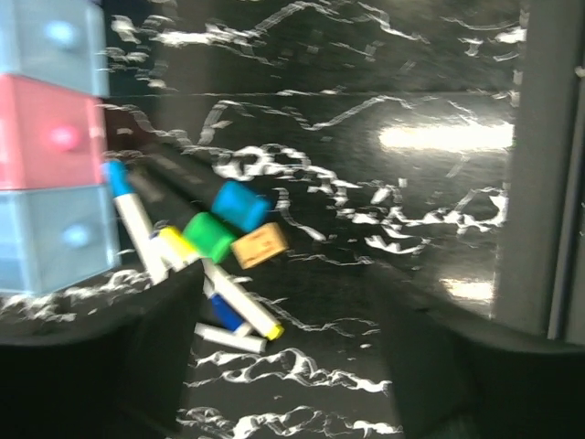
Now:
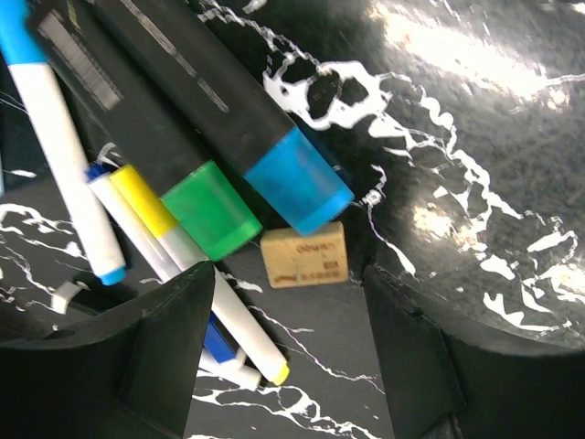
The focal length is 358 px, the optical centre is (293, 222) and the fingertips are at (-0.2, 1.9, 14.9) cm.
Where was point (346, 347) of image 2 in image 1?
[307, 303]
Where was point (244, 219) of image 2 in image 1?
[222, 235]
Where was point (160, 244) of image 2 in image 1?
[185, 263]
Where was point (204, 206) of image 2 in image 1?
[201, 233]
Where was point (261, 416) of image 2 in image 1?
[277, 384]
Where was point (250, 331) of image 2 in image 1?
[246, 305]
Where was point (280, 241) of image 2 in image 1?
[240, 239]
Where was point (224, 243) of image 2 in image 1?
[214, 249]
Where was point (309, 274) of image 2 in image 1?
[259, 253]
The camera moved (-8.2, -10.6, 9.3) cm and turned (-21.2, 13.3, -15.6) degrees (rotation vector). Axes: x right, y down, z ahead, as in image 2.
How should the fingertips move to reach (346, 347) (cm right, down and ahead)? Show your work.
Match in image 1: (307, 303)
Lens distortion: small
Corrected for the turn = (307, 303) rotated by (21.2, -13.3, 15.6) degrees = (219, 159)
Parallax in y = 159 - 347 = -188 px
Pixels from centre = 159 - 222 = -63 px
Depth = (focal length * move down - pixels from centre * move ahead) / parallax = (358 * (-10.6) - (-63) * 9.3) / (-188) = (-3794.8 - (-585.9)) / (-188) = -3208.9 / (-188) = 17.1 cm
Right of the camera = (x - centre x) * depth / focal length = (346 - 293) * 17.1 / 358 = 2.5 cm
Down from the camera = (y - centre y) * depth / focal length = (347 - 222) * 17.1 / 358 = 6.0 cm
From the fingertips = (right, down, depth) - fingertips = (2.5, 6.0, 17.1) - (-0.2, 1.9, 14.9) = (2.7, 4.1, 2.2) cm
If I closed now, would that point be between the fingertips? no
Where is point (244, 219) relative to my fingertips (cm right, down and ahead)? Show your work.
Match in image 1: (222, 235)
Lens distortion: small
Corrected for the turn = (222, 235) rotated by (21.2, -13.3, 15.6) degrees = (140, 58)
Parallax in y = 58 - 219 = -161 px
Pixels from centre = 58 - 222 = -164 px
Depth = (focal length * move down - pixels from centre * move ahead) / parallax = (358 * (-10.6) - (-164) * 9.3) / (-161) = (-3794.8 - (-1525.2)) / (-161) = -2269.6 / (-161) = 14.1 cm
Right of the camera = (x - centre x) * depth / focal length = (244 - 293) * 14.1 / 358 = -1.9 cm
Down from the camera = (y - centre y) * depth / focal length = (219 - 222) * 14.1 / 358 = -0.1 cm
From the fingertips = (right, down, depth) - fingertips = (-1.9, -0.1, 14.1) - (-0.2, 1.9, 14.9) = (-1.7, -2.0, -0.8) cm
If I closed now, would that point be between the fingertips? no
